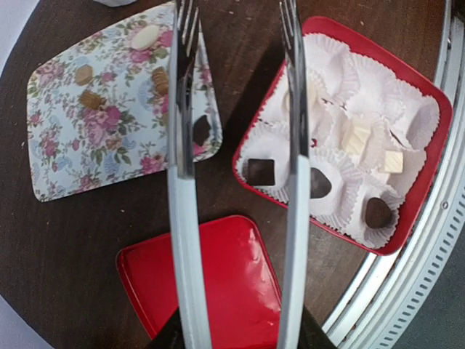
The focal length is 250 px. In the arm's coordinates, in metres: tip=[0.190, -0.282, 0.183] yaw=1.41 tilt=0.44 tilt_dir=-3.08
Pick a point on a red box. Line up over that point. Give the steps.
Red box: pixel (320, 25)
Spot straight below the gripper: (257, 230)
Error right in the image ≈ 0.067 m
Error up in the image ≈ 0.209 m
Image right, in the arm's axes = (cos(yaw), sin(yaw)) = (cos(1.41), sin(1.41)) = (0.160, 0.987)
Image up, in the arm's axes = (-sin(yaw), cos(yaw)) = (-0.987, 0.160)
Move = error right × image right + error up × image up = 0.067 × (0.160, 0.987) + 0.209 × (-0.987, 0.160) = (-0.196, 0.100) m
New position = tip + move = (0.190, -0.282) + (-0.196, 0.100) = (-0.006, -0.182) m
Distance to move = √((-0.196)² + 0.100²) = 0.220 m
Lined up already (within 0.02 m)? 0.220 ≥ 0.02, so no
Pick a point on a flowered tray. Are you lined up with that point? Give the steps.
Flowered tray: pixel (73, 145)
Spot straight below the gripper: (257, 230)
Error right in the image ≈ -0.246 m
Error up in the image ≈ 0.101 m
Image right, in the arm's axes = (cos(yaw), sin(yaw)) = (cos(1.41), sin(1.41)) = (0.160, 0.987)
Image up, in the arm's axes = (-sin(yaw), cos(yaw)) = (-0.987, 0.160)
Move = error right × image right + error up × image up = -0.246 × (0.160, 0.987) + 0.101 × (-0.987, 0.160) = (-0.139, -0.227) m
New position = tip + move = (0.190, -0.282) + (-0.139, -0.227) = (0.051, -0.509) m
Distance to move = √((-0.139)² + (-0.227)²) = 0.266 m
Lined up (within 0.02 m)? 0.266 ≥ 0.02, so no
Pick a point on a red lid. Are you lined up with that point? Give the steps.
Red lid: pixel (145, 290)
Spot straight below the gripper: (257, 230)
Error right in the image ≈ -0.142 m
Error up in the image ≈ -0.088 m
Image right, in the arm's axes = (cos(yaw), sin(yaw)) = (cos(1.41), sin(1.41)) = (0.160, 0.987)
Image up, in the arm's axes = (-sin(yaw), cos(yaw)) = (-0.987, 0.160)
Move = error right × image right + error up × image up = -0.142 × (0.160, 0.987) + (-0.088) × (-0.987, 0.160) = (0.064, -0.154) m
New position = tip + move = (0.190, -0.282) + (0.064, -0.154) = (0.254, -0.436) m
Distance to move = √(0.064² + (-0.154)²) = 0.167 m
Lined up (within 0.02 m)? 0.167 ≥ 0.02, so no
